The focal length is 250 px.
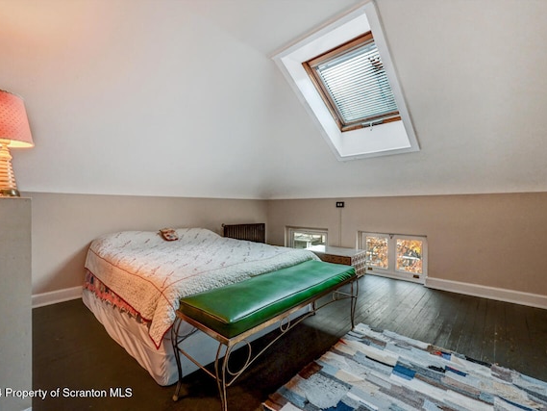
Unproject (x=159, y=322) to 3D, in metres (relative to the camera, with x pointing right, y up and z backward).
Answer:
(-0.69, -0.71, -1.49)

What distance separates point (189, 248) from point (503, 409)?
272 centimetres

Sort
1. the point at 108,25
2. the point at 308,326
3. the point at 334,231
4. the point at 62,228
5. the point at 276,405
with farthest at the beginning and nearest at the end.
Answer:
the point at 334,231, the point at 62,228, the point at 308,326, the point at 108,25, the point at 276,405

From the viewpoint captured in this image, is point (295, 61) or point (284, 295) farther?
point (295, 61)

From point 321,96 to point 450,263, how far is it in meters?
2.77

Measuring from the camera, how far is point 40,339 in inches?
80.2

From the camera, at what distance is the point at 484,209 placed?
10.1 ft

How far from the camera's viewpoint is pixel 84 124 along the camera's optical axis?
2302 mm

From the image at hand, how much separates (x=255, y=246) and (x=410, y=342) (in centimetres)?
181

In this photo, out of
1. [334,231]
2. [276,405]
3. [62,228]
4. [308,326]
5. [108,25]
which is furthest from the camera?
[334,231]

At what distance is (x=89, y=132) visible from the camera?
239 centimetres

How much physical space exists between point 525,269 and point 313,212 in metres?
2.87

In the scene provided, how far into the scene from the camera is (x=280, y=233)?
516 cm

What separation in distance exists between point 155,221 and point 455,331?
12.4ft

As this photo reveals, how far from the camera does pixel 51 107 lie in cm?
208

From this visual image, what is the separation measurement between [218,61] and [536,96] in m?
2.76

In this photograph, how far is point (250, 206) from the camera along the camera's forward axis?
16.4 ft

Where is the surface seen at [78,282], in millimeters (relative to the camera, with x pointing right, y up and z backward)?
(-2349, -928, -2970)

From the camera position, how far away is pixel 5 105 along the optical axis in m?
1.36

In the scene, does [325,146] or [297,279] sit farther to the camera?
[325,146]

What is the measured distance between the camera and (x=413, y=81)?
2.23m

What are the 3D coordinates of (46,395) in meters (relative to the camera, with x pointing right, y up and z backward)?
(-1.34, -1.12, -1.46)

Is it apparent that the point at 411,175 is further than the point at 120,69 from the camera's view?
Yes
